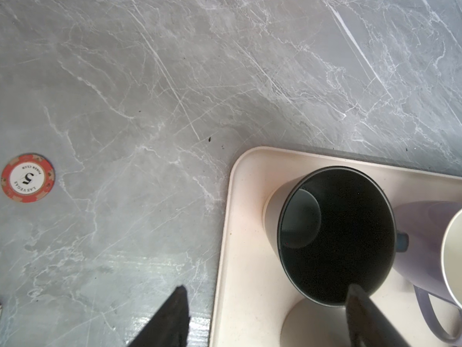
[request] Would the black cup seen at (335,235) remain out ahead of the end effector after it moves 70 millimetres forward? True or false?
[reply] true
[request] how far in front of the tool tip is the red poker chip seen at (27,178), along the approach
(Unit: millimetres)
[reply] 137
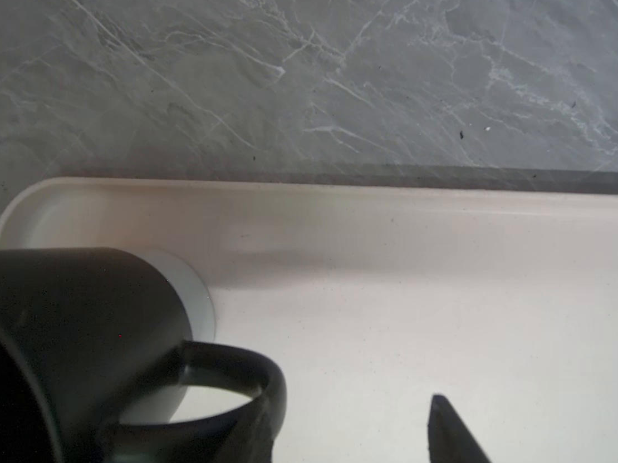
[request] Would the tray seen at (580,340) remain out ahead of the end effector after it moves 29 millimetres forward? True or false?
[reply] true
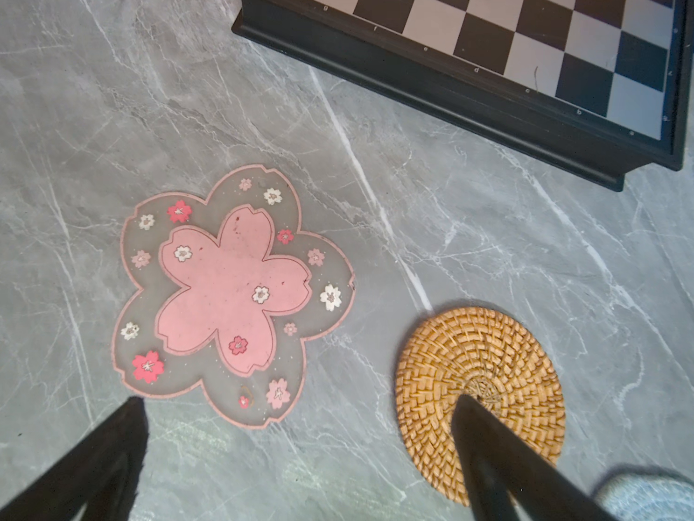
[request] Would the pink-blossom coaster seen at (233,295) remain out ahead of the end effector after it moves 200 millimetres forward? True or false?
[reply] false
